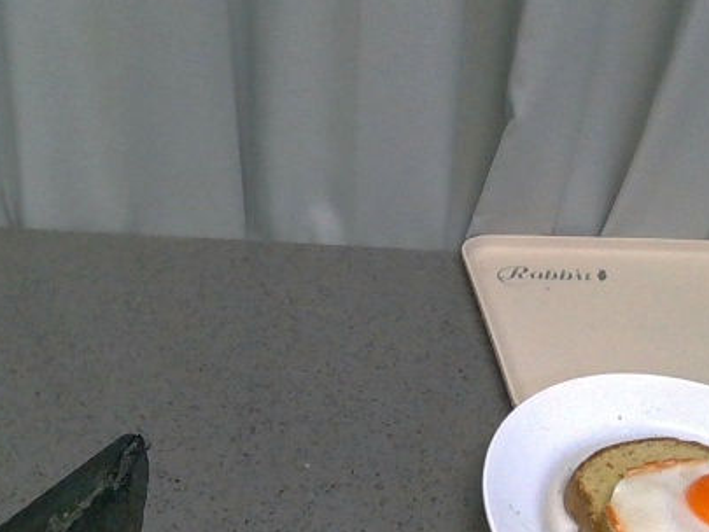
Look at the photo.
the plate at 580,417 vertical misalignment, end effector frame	19.0 cm down
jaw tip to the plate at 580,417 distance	34.5 cm
